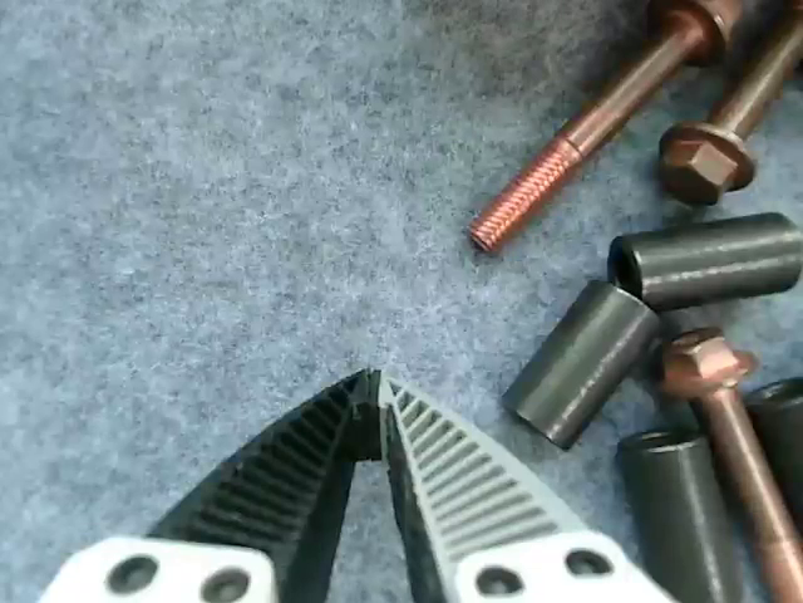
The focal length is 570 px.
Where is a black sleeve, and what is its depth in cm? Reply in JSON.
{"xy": [584, 364], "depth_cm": 11.1}
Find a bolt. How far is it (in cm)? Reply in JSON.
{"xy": [590, 123], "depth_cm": 11.5}
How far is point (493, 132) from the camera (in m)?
0.124
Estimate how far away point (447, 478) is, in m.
0.091
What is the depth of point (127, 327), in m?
0.126
